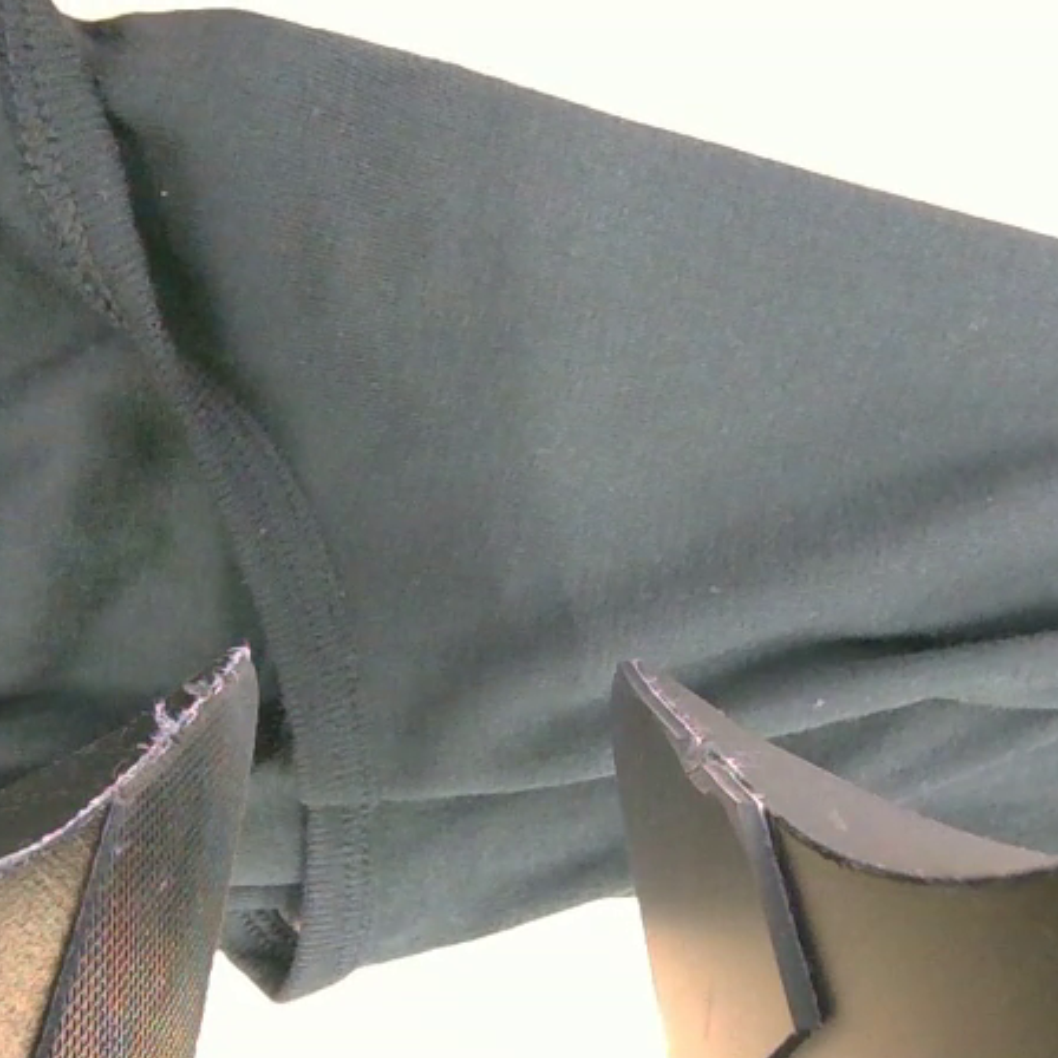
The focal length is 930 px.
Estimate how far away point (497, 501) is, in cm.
19.0
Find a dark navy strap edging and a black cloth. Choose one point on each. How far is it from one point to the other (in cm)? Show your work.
Dark navy strap edging: pixel (15, 102), depth ~ 14.4 cm
Black cloth: pixel (166, 343), depth ~ 15.4 cm
Difference across the image ~ 4.2 cm
Depth difference = 15.4 - 14.4 = 1.0 cm
Straight-line distance = sqrt(difference across the image**2 + depth difference**2) = sqrt(4.2**2 + 1.0**2) = 4.3 cm
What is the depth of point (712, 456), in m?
0.199
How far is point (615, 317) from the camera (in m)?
0.184
